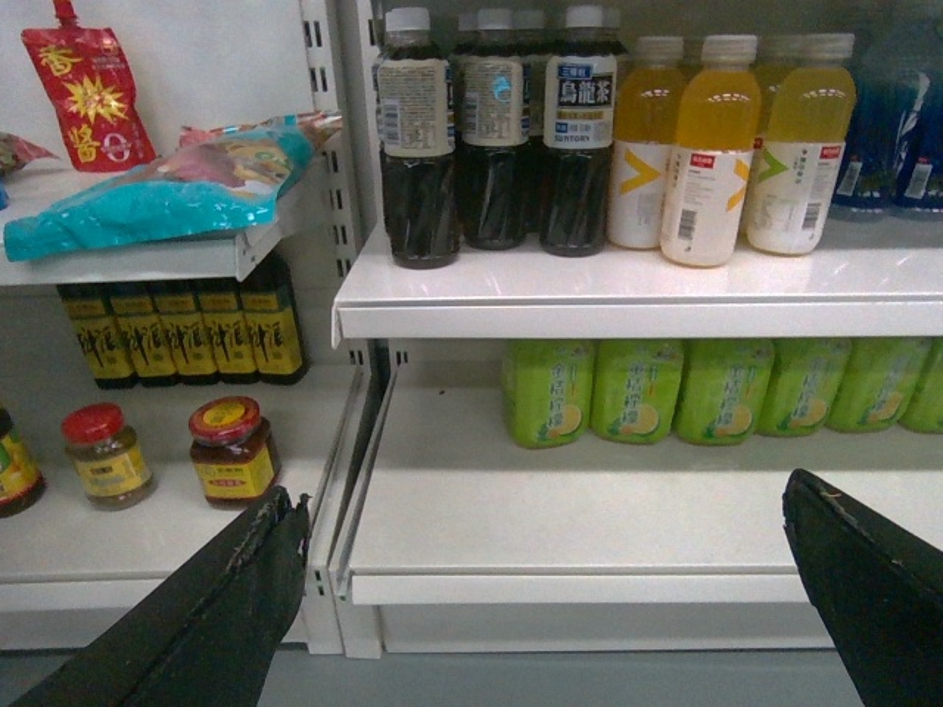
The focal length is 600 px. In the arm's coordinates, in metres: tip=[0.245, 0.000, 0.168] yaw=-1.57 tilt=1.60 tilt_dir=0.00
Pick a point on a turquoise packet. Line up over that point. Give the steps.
Turquoise packet: pixel (156, 192)
Spot straight below the gripper: below the image
Error right in the image ≈ -0.243 m
Error up in the image ≈ 0.366 m
Image right, in the arm's axes = (cos(yaw), sin(yaw)) = (cos(-1.57), sin(-1.57)) = (0.001, -1.000)
Image up, in the arm's axes = (-sin(yaw), cos(yaw)) = (1.000, 0.001)
Move = error right · image right + error up · image up = -0.243 · (0.001, -1.000) + 0.366 · (1.000, 0.001) = (0.366, 0.243) m
Goal = tip + move = (0.245, 0.000) + (0.366, 0.243) = (0.611, 0.243) m
Distance to move = √(0.366² + 0.243²) = 0.439 m
Lined up before the move (within 0.02 m)? 0.439 ≥ 0.02, so no
